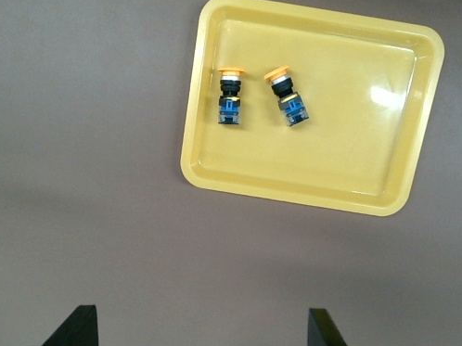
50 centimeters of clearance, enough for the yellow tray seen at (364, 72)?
yes
